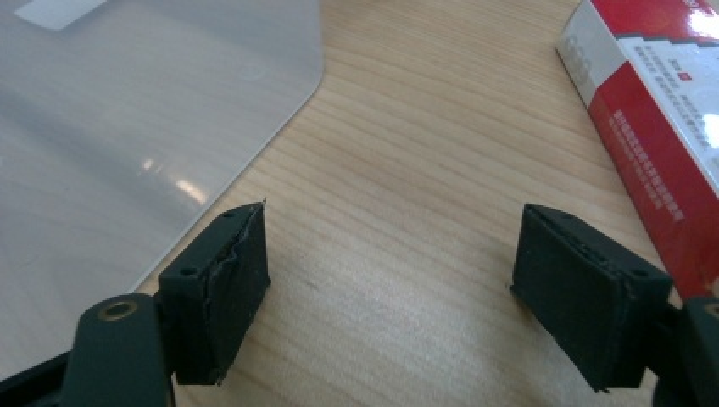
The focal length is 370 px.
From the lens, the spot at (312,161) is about 12.5 cm away.
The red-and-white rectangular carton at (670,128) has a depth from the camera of 10.3 cm.
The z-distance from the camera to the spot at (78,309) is 10.0 cm.
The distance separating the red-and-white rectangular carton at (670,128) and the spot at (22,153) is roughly 20.4 cm.
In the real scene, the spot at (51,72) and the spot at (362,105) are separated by 12.5 cm, point to point.
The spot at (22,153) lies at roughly 12.5 cm from the camera.
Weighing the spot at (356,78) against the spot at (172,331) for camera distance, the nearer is the spot at (172,331).
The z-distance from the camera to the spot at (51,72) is 14.5 cm.
